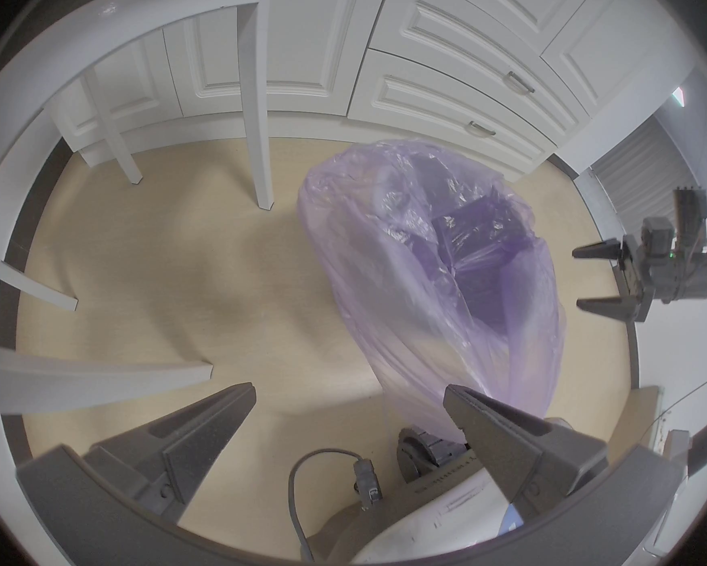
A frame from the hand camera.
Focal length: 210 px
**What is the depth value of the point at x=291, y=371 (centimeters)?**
32.1

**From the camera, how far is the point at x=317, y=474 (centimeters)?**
27.2

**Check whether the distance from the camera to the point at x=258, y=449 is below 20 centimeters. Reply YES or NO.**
NO

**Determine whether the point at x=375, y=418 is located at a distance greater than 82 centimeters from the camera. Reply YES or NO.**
NO

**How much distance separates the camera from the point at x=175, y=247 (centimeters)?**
32.6

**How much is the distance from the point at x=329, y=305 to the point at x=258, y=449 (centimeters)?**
28.0

